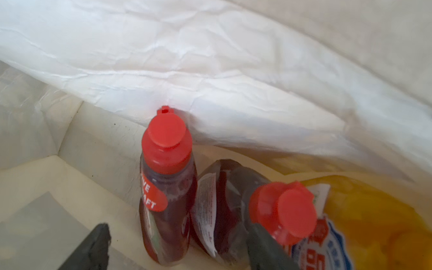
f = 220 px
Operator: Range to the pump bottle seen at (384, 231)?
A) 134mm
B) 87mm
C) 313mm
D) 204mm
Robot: A
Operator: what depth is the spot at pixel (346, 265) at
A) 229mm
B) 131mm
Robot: B
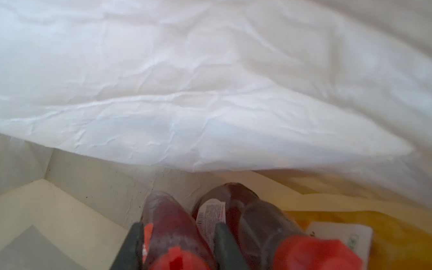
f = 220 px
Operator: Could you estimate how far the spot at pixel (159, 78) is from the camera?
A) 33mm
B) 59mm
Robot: B
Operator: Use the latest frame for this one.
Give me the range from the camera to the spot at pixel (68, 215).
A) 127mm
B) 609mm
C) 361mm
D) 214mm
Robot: D
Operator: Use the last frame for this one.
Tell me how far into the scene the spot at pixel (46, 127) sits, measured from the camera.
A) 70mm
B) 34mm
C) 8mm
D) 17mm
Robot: A
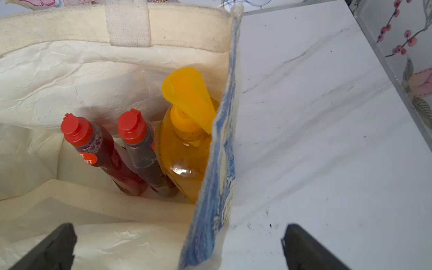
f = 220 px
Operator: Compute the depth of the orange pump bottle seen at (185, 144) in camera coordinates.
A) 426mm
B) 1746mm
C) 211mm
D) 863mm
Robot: C
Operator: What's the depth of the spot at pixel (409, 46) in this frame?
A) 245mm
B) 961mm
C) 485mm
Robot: C
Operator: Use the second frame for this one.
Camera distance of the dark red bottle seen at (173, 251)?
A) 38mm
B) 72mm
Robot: B
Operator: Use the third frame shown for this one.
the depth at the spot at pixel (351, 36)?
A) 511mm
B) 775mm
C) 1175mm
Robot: A
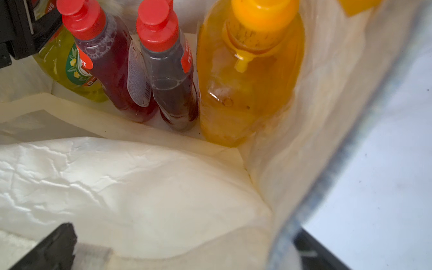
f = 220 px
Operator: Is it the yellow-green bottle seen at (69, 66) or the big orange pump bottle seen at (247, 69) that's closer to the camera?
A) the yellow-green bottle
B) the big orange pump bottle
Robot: B
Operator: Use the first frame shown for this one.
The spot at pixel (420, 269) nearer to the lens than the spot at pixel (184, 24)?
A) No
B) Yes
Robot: A
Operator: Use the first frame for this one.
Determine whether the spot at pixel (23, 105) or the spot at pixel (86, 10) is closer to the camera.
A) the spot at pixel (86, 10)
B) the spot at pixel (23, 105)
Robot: A
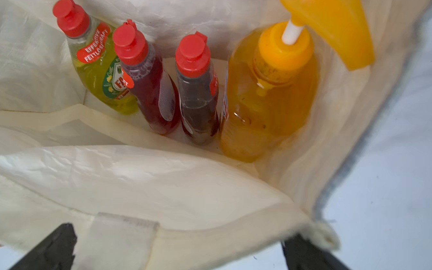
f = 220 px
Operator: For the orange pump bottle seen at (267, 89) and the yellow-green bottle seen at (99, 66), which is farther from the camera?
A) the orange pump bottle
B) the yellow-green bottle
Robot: B
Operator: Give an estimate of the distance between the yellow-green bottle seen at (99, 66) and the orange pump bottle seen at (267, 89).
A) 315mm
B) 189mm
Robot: B
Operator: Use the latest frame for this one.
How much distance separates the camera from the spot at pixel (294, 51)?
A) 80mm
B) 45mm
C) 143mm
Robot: C
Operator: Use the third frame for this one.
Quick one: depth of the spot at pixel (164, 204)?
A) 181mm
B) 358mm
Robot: B
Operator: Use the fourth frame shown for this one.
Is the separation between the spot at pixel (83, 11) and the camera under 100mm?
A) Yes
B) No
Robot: B
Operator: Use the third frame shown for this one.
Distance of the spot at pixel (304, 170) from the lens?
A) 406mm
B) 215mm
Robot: A
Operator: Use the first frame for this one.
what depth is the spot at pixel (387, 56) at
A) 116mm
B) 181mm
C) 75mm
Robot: C
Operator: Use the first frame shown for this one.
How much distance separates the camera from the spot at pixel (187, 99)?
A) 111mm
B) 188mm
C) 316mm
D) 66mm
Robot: A
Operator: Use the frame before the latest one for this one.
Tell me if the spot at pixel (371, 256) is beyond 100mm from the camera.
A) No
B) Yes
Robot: B
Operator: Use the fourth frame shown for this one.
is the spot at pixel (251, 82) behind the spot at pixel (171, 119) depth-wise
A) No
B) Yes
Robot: A
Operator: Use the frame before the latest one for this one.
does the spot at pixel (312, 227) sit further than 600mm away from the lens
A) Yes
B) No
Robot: B
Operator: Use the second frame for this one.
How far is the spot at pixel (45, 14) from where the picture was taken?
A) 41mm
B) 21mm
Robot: A
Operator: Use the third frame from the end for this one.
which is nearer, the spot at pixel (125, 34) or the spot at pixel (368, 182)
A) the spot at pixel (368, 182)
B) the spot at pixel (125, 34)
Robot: B
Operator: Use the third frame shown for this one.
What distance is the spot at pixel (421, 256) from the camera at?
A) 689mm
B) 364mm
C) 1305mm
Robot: B
